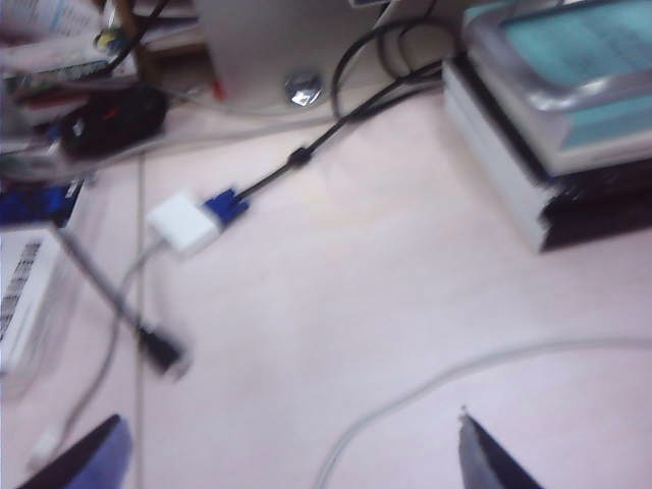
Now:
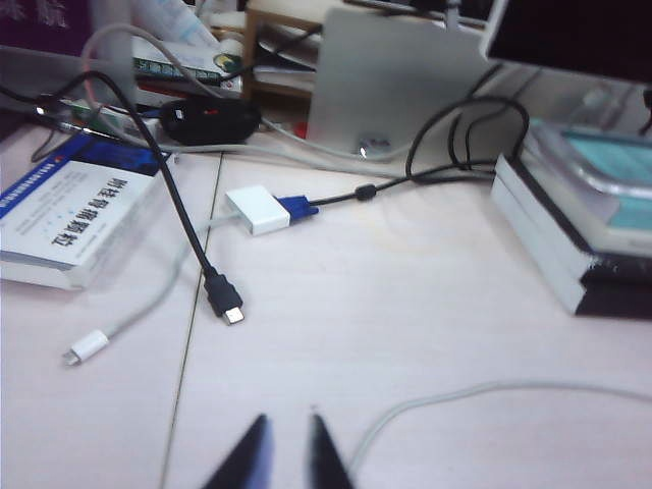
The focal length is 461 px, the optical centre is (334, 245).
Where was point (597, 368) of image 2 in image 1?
[564, 316]
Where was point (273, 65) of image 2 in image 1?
[160, 27]
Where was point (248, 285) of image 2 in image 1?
[188, 324]
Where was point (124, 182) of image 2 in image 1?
[37, 246]
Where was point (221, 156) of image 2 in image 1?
[139, 158]
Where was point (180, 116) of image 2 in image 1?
[79, 132]
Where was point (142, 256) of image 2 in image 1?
[78, 322]
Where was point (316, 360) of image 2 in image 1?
[265, 397]
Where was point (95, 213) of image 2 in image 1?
[15, 299]
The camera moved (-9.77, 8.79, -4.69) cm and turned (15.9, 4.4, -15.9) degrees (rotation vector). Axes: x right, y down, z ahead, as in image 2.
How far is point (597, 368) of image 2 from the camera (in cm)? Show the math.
In image 1: (564, 316)
Lens distortion: small
Corrected for the turn = (564, 316) rotated by (-15.9, -4.4, 15.9) degrees = (495, 512)
Disparity in y = 512 - 368 = 144 px
Pixels from centre = 512 - 245 = 267 px
Depth = (focal length * move down - pixels from centre * move ahead) / disparity = (461 * 8.79 - 267 * (-4.69)) / 144 = (4052.19 - (-1252.23)) / 144 = 5304.42 / 144 = 36.8 cm
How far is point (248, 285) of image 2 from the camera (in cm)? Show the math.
In image 1: (188, 324)
Lens distortion: small
Corrected for the turn = (188, 324) rotated by (-15.9, -4.4, 15.9) degrees = (98, 414)
Disparity in x = 98 - 248 = -150 px
Pixels from centre = 98 - 334 = -236 px
Depth = (focal length * move right - pixels from centre * move ahead) / disparity = (461 * (-9.77) - (-236) * (-4.69)) / (-150) = (-4503.97 - 1106.84) / (-150) = -5610.81 / (-150) = 37.4 cm
